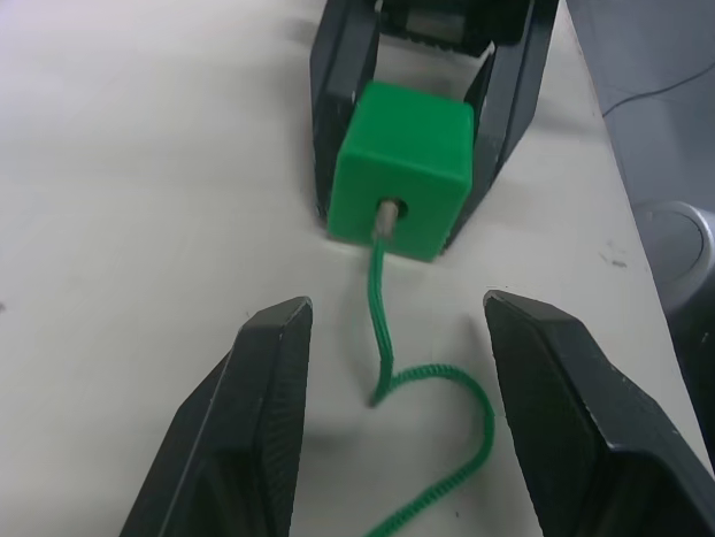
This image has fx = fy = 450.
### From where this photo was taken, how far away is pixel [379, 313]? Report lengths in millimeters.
Around 101 mm.

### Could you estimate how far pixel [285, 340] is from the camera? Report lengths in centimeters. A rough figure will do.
Around 7 cm.

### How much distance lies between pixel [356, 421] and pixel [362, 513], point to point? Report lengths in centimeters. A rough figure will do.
Around 2 cm.

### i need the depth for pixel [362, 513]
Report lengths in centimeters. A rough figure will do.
Around 9 cm.

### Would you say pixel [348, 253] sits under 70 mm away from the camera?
No.

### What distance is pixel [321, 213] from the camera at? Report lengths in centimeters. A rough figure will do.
Around 12 cm.

